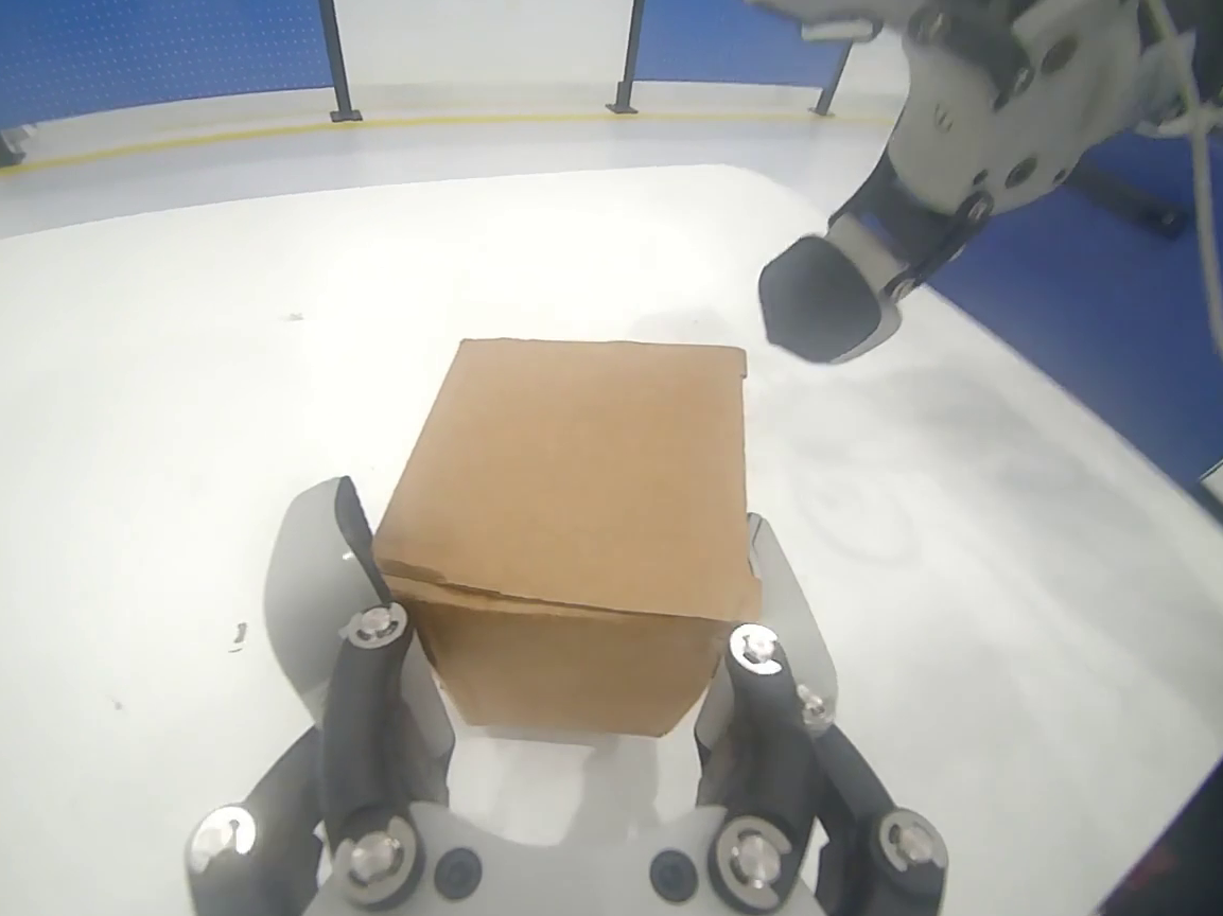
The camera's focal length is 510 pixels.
i wonder if the cardboard seen at 562,536 is wider than 200 millimetres
Return a boolean.
false
